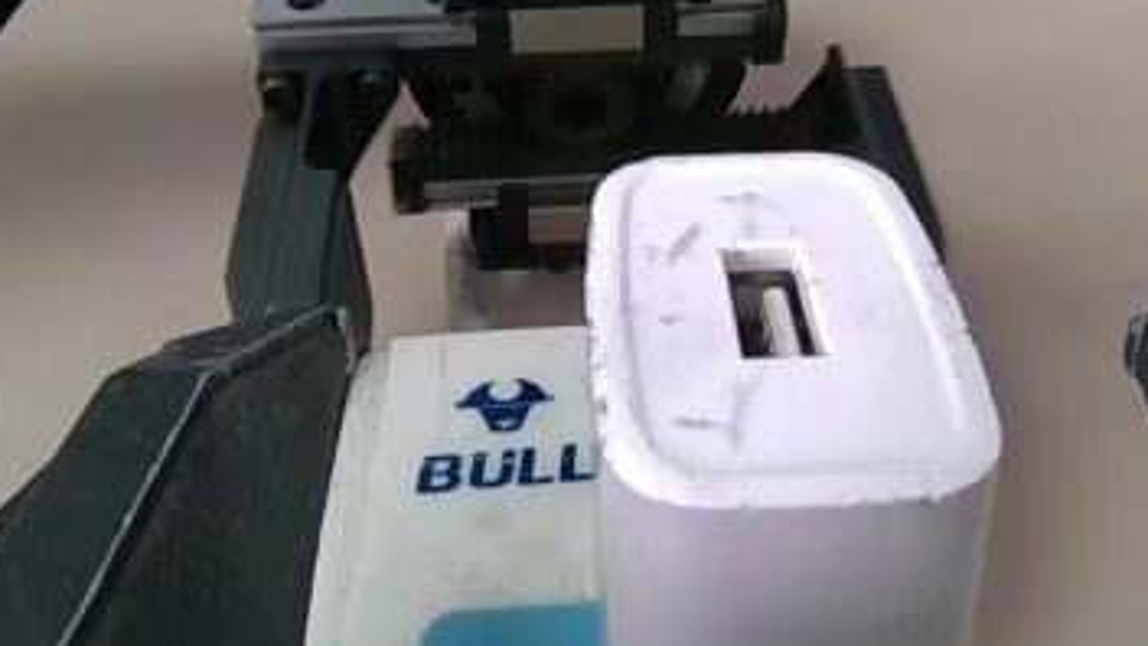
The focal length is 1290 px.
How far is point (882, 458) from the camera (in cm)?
7.6
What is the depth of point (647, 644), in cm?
8.0
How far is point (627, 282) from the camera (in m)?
0.092
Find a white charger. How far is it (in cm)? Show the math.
Position in the image: (794, 517)
Edges: (603, 563), (978, 550)
Apparent size = sqrt((978 - 603)**2 + (563 - 550)**2) = 375 px
Actual size ~ 2.2 cm
Depth = focal length * actual size / apparent size = 1290 * 2.2 / 375 = 7.6 cm
